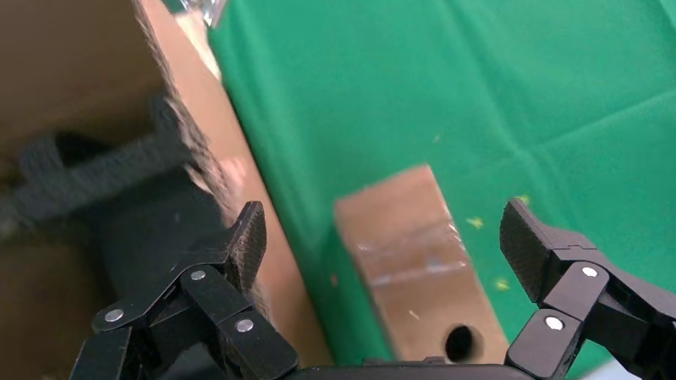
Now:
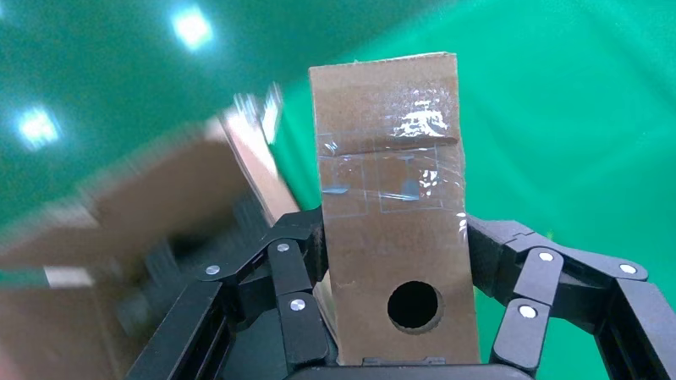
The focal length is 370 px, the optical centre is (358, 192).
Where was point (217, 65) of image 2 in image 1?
out of view
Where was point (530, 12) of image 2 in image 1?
out of view
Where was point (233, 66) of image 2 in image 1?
out of view
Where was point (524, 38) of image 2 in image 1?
out of view
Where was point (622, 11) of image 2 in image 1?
out of view
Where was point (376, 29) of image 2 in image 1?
out of view
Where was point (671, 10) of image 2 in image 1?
out of view
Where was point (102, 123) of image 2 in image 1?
out of view
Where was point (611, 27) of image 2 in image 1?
out of view
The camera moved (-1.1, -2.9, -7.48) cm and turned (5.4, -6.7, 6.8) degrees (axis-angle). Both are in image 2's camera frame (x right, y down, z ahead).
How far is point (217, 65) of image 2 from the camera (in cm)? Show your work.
Same point in image 1: out of view, so can't triangulate
Depth by eye ≈ 51.9 cm
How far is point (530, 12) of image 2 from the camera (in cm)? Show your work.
Same point in image 1: out of view, so can't triangulate
Depth by eye ≈ 51.6 cm
